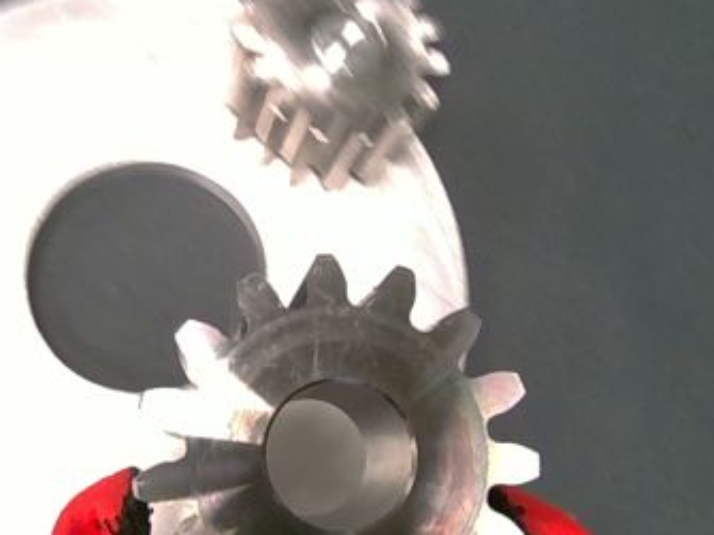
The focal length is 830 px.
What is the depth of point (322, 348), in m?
0.084
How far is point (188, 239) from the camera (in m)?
0.179
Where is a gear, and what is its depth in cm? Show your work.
Pixel: (337, 62)
Edges: (243, 3), (414, 130)
Size in pixels = sqrt((414 - 243)**2 + (130 - 3)**2) = 213 px
Actual size ~ 4.0 cm
Depth = focal length * actual size / size in pixels = 830 * 4.0 / 213 = 15.6 cm
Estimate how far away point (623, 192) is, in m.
0.195
